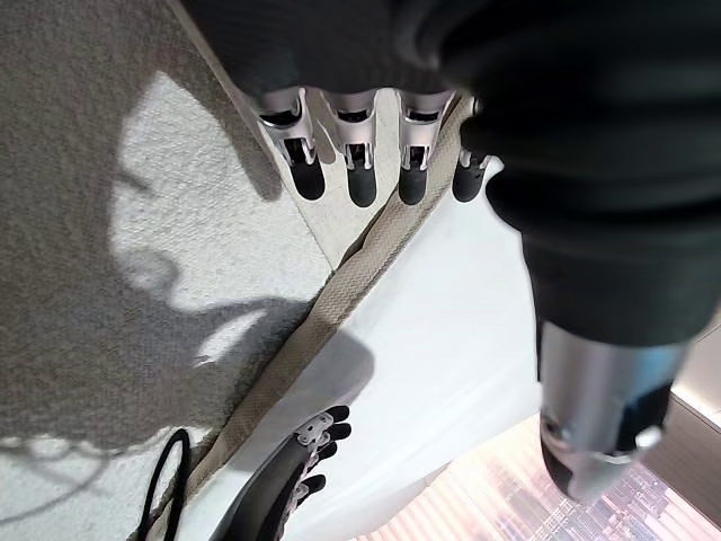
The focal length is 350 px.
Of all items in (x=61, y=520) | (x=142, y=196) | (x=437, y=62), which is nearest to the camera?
(x=437, y=62)

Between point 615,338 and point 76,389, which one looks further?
point 76,389

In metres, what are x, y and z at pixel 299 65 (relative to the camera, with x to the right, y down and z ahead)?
(-0.014, -0.046, 0.072)

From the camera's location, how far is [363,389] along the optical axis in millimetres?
371

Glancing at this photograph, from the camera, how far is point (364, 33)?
62mm

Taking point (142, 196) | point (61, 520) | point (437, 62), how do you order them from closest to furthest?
point (437, 62), point (142, 196), point (61, 520)

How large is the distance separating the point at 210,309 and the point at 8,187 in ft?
0.418

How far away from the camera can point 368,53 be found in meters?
0.066

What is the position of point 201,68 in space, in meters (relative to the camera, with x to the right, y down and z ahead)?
(-0.096, -0.127, 0.203)

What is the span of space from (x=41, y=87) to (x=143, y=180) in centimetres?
5.9

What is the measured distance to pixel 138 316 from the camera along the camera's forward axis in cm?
24.0

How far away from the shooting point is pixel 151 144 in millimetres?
204

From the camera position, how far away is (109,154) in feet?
0.643

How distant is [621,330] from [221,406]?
328 mm

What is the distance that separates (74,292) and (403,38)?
0.796ft

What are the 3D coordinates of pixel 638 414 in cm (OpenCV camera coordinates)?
(5.4, 2.5, 7.2)

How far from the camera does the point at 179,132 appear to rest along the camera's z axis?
21.0 centimetres

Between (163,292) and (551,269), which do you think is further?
(163,292)

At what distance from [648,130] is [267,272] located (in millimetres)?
260

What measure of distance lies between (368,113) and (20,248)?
0.200m

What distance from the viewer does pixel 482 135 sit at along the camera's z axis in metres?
0.065

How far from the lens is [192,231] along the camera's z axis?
23.5 centimetres

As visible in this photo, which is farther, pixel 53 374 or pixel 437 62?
pixel 53 374
